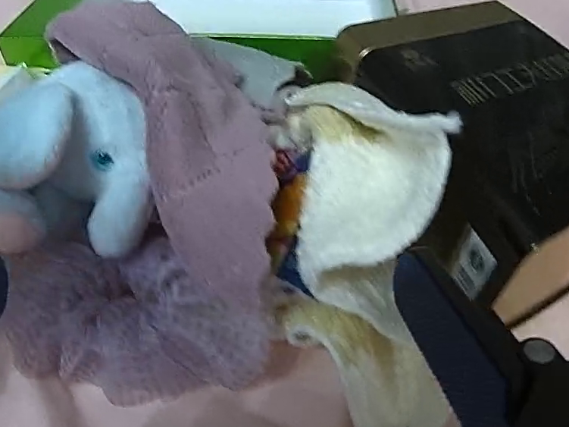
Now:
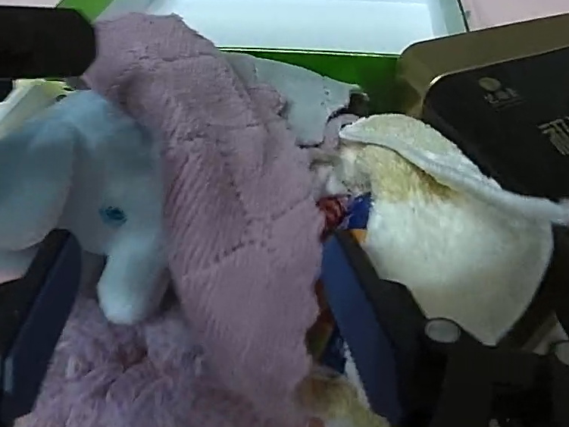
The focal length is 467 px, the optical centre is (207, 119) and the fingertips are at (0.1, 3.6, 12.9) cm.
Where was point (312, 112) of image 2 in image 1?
[263, 84]
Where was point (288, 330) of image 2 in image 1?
[250, 236]
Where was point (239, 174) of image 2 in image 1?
[206, 121]
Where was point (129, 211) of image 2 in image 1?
[116, 155]
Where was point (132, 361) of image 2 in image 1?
[116, 296]
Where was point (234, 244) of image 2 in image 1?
[204, 172]
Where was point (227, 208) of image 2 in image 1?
[198, 144]
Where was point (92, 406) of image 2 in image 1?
[84, 332]
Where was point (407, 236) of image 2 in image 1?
[342, 167]
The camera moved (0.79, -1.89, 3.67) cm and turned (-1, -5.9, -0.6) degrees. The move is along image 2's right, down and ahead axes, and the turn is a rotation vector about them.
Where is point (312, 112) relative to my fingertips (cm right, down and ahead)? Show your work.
Same point in image 1: (263, 84)
Lens distortion: small
With the camera's turn undone = (263, 84) rotated by (1, 5.9, 0.6) degrees = (313, 76)
Disparity in y = 76 − 112 = -36 px
Pixels from centre = 76 − 119 = -43 px
Depth = (focal length × move down − pixels from centre × move ahead) / disparity = (467 × (-1.89) − (-43) × 3.67) / (-36) = (-882.63 − (-157.81)) / (-36) = -724.82 / (-36) = 20.1 cm
Right of the camera = (x − centre x) × depth / focal length = (312 − 207) × 20.1 / 467 = 4.5 cm
Down from the camera = (y − centre y) × depth / focal length = (112 − 119) × 20.1 / 467 = -0.3 cm
Offset = (right, down, depth) − fingertips = (4.5, -0.3, 20.1) − (0.1, 3.6, 12.9) = (4.4, -3.9, 7.2) cm
Would closing now pinch that exact spot? no
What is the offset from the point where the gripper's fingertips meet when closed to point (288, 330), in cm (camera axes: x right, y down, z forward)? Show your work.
Same point in image 1: (250, 236)
Lens distortion: too large to triangulate
Depth ≈ 11.1 cm
Right of the camera ≈ 2.1 cm
Down from the camera ≈ 5.5 cm
Offset = (right, down, depth) − fingertips = (2.1, 5.5, 11.1) − (0.1, 3.6, 12.9) = (2.0, 1.9, -1.8) cm
Would closing now pinch that exact spot? maybe
